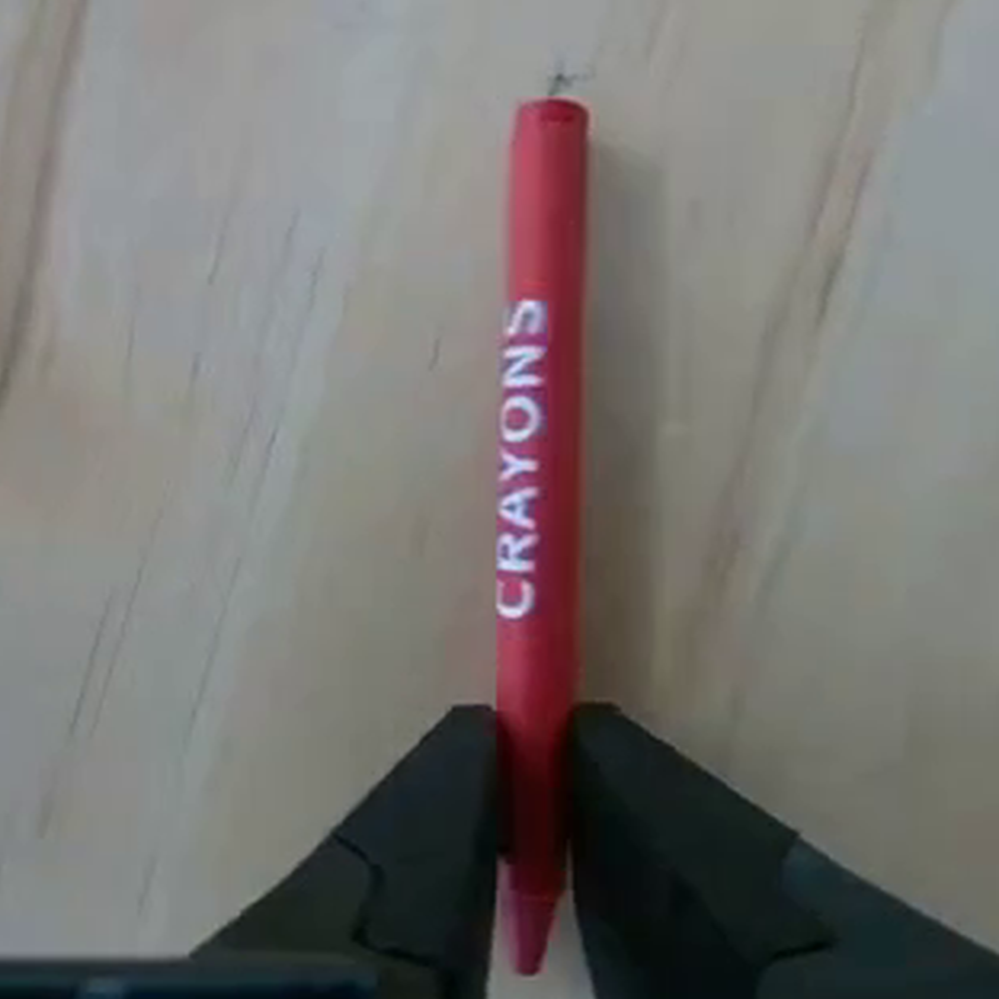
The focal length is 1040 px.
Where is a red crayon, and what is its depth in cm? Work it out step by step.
Position in the image: (549, 148)
Endpoints: (527, 971), (548, 101)
Size in pixels = √((548 − 527)² + (971 − 101)²) = 870 px
True size ≈ 7.7 cm
Depth = focal length × true size ÷ size in pixels = 1040 × 7.7 ÷ 870 = 9.2 cm
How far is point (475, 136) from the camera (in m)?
0.10
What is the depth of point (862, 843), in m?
0.10
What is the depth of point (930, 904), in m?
0.09
